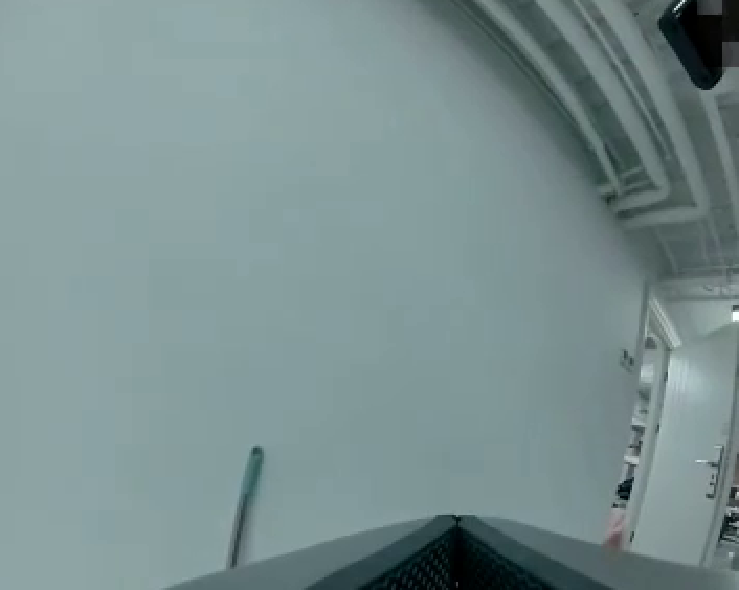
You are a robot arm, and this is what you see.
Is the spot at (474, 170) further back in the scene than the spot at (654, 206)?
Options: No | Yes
No
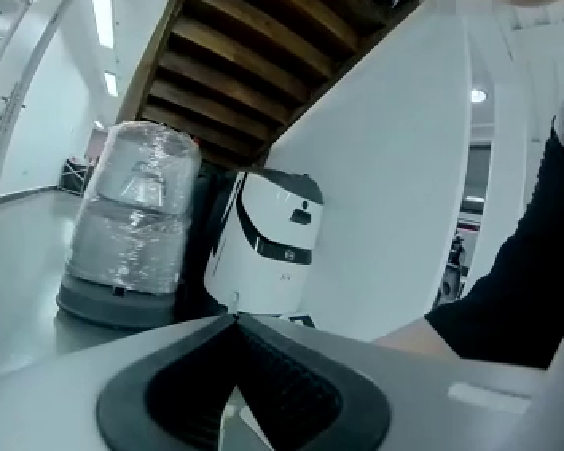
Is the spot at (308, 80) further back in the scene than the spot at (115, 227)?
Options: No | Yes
Yes
